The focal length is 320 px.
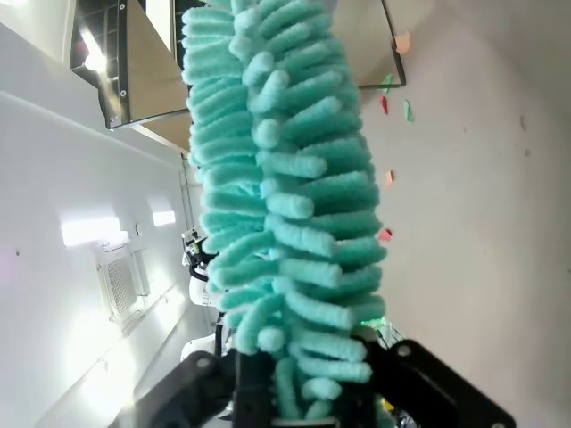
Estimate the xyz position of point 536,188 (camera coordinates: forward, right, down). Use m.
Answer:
(0.180, 0.181, -0.023)

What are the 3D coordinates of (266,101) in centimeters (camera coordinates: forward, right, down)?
(10.3, -0.7, -4.0)

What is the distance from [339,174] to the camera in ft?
0.34

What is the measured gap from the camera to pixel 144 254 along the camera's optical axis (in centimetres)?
370.2

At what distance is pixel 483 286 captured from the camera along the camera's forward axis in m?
0.26

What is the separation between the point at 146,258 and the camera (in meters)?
3.75

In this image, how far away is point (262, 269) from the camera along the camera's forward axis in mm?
107

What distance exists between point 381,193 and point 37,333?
2.28 metres

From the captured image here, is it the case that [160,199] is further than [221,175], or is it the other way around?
[160,199]

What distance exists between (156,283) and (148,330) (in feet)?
2.42

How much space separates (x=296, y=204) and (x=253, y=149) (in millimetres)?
26

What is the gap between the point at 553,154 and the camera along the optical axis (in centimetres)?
15.8

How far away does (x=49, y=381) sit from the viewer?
1557 millimetres

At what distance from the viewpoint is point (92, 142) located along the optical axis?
9.126 feet

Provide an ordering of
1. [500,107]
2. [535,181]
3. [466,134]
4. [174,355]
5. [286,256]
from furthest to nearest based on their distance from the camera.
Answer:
[174,355] > [466,134] > [500,107] > [535,181] > [286,256]

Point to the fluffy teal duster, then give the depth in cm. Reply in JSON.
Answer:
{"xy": [277, 197], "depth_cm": 10.2}

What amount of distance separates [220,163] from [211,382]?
0.07m

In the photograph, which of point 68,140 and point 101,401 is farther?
point 68,140
